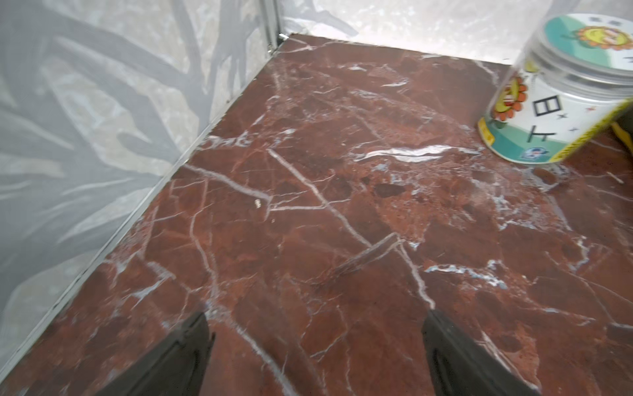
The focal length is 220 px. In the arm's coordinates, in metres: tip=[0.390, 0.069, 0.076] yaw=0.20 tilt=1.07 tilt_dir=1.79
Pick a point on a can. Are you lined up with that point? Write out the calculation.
Can: pixel (565, 89)
Going straight down, the gripper lands at: (320, 336)
Error right in the image ≈ 0.182 m
Error up in the image ≈ 0.136 m
Image right, in the arm's axes = (cos(yaw), sin(yaw)) = (cos(0.20), sin(0.20)) = (0.980, 0.199)
Image up, in the arm's axes = (-sin(yaw), cos(yaw)) = (-0.199, 0.980)
Move = error right · image right + error up · image up = 0.182 · (0.980, 0.199) + 0.136 · (-0.199, 0.980) = (0.151, 0.169) m
New position = tip + move = (0.390, 0.069) + (0.151, 0.169) = (0.541, 0.238) m
Length of the move = √(0.151² + 0.169²) = 0.227 m
Lined up (within 0.02 m)? 0.227 ≥ 0.02, so no
